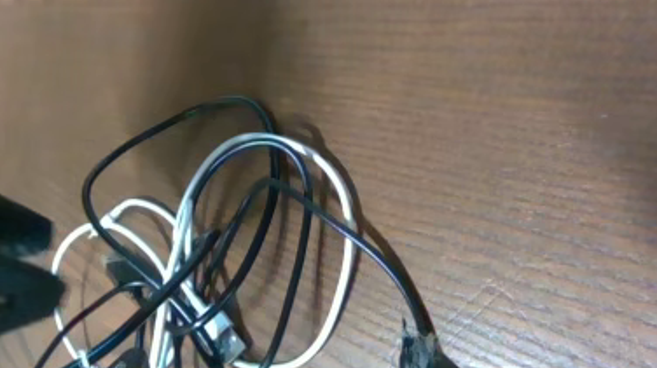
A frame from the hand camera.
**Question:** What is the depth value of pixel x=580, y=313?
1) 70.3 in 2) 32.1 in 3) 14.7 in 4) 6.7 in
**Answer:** 4

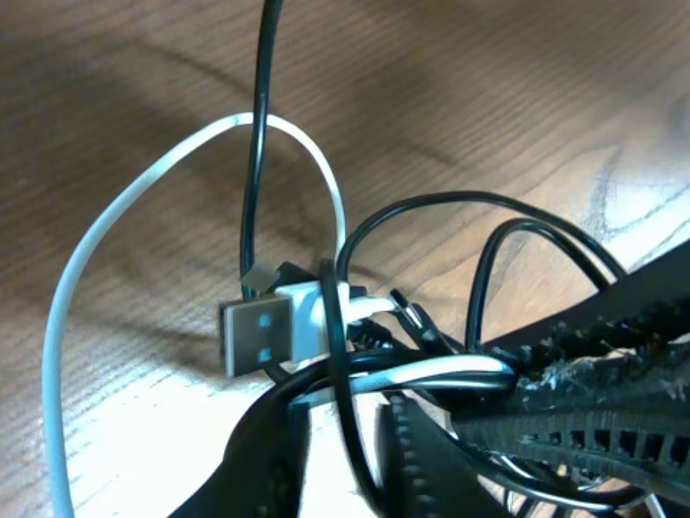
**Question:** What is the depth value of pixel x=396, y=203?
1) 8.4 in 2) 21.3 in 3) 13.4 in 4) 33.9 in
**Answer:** 1

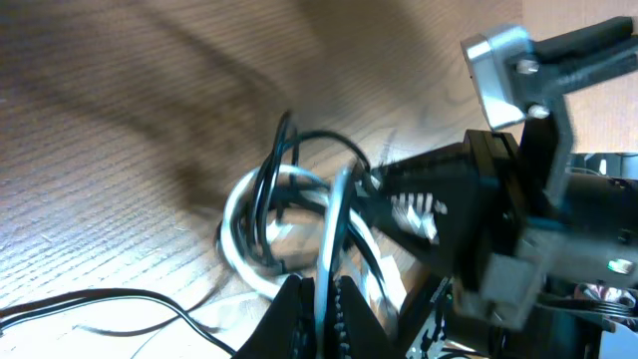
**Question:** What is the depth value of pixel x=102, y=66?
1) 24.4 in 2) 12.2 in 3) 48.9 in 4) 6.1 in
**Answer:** 4

